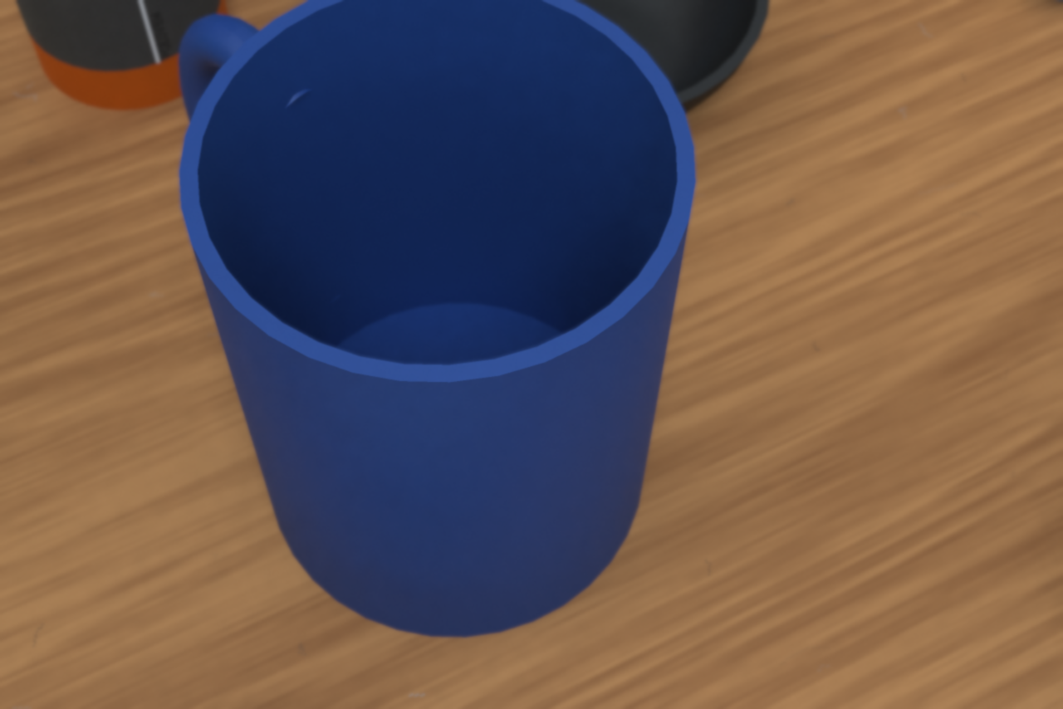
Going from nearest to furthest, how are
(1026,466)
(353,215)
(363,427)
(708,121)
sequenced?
(363,427) → (353,215) → (1026,466) → (708,121)

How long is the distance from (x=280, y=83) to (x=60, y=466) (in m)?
0.12

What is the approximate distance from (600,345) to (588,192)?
0.07m

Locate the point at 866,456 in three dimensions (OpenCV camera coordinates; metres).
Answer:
(0.075, 0.023, 0.343)

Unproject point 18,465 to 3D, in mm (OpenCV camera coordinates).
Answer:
(-114, 25, 339)

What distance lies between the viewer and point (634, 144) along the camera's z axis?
275 mm

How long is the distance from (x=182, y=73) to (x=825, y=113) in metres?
0.17

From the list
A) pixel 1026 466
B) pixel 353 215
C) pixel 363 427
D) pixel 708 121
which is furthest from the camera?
pixel 708 121

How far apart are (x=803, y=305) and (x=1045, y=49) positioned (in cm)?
10.9

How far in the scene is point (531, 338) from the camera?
1.159 ft

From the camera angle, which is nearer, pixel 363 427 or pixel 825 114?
pixel 363 427

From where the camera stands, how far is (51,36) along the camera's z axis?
0.37 m

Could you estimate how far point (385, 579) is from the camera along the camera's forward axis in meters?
0.30

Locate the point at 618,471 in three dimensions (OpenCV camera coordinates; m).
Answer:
(0.016, 0.022, 0.287)

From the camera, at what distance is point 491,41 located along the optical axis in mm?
280

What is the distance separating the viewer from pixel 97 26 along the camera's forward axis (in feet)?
1.20

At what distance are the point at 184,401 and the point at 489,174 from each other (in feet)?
0.30

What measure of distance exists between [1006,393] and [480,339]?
12.2 centimetres

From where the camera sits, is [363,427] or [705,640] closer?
[363,427]

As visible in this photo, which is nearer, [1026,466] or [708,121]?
[1026,466]

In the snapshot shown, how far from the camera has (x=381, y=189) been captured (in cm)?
31.5

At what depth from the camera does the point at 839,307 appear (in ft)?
1.19

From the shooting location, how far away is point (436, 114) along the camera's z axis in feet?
0.98
